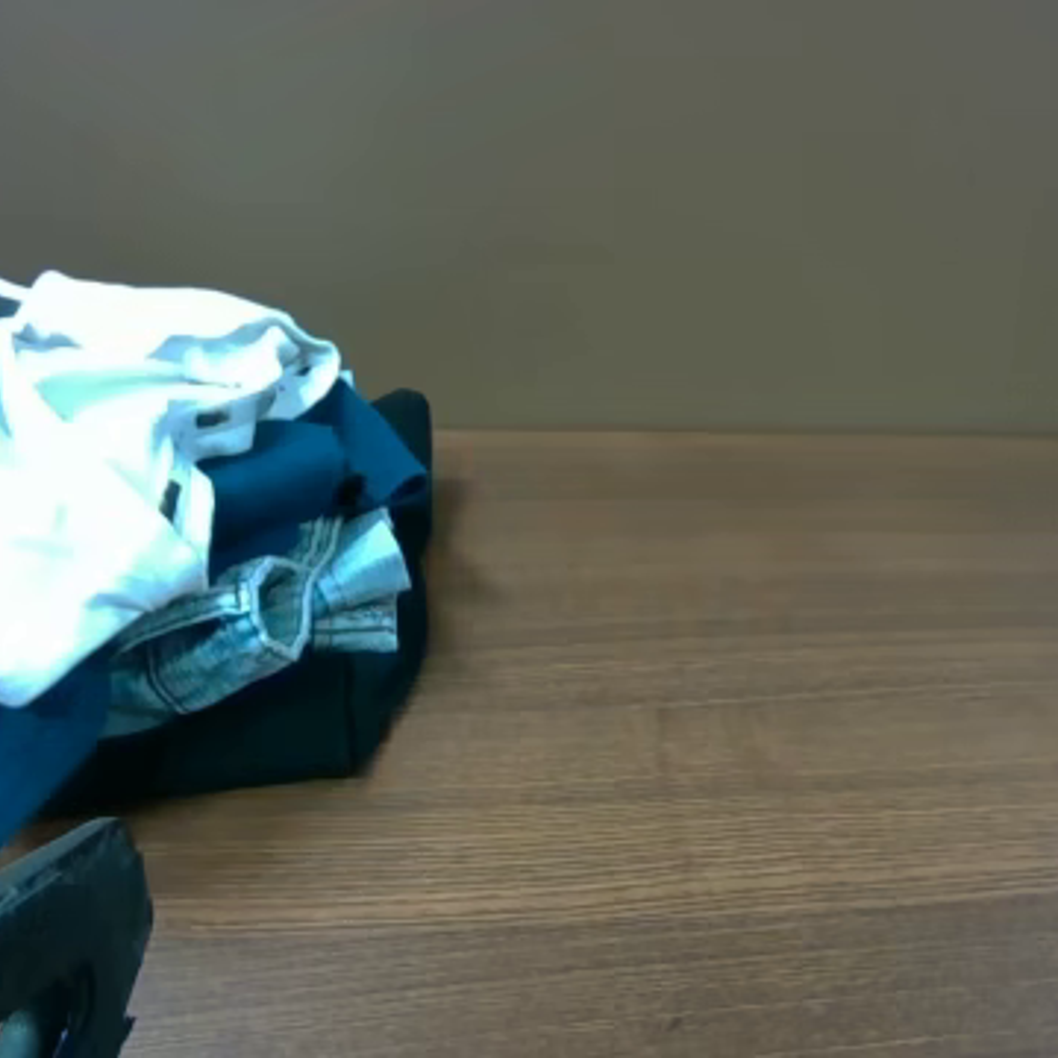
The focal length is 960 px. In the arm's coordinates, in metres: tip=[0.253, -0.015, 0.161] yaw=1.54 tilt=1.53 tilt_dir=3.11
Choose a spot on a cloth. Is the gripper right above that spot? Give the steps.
Cloth: pixel (298, 730)
Going straight down, the gripper lands: below the picture
Error right in the picture: about -0.101 m
Error up in the picture: about 0.192 m
Picture right, in the arm's axes = (cos(yaw), sin(yaw)) = (cos(1.54), sin(1.54)) = (0.031, 1.000)
Picture up, in the arm's axes = (-sin(yaw), cos(yaw)) = (-1.000, 0.031)
Move = error right * picture right + error up * picture up = -0.101 * (0.031, 1.000) + 0.192 * (-1.000, 0.031) = (-0.195, -0.095) m
New position = tip + move = (0.253, -0.015) + (-0.195, -0.095) = (0.058, -0.110) m
Distance to move = sqrt((-0.195)^2 + (-0.095)^2) = 0.217 m
Lined up (within 0.02 m)? 0.217 >= 0.02, so no
